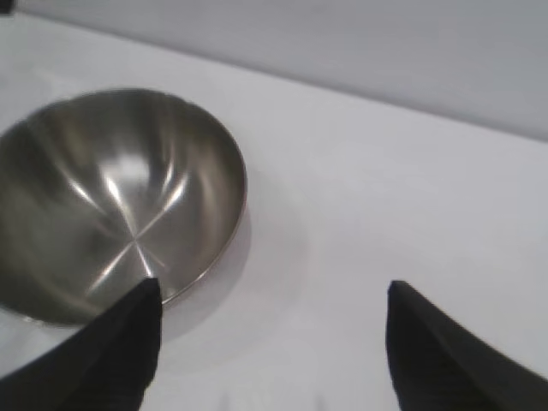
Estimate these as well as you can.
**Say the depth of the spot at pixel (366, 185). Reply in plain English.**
About 17.6 inches from the camera.

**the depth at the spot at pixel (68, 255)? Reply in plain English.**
Around 15.0 inches.

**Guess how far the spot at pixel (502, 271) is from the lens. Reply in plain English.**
That's 15.6 inches.

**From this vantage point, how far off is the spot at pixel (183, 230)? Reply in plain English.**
Somewhere near 15.8 inches.

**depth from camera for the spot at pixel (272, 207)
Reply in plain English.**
The depth is 16.8 inches.

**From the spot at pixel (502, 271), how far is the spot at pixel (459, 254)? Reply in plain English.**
It comes to 1.5 inches.

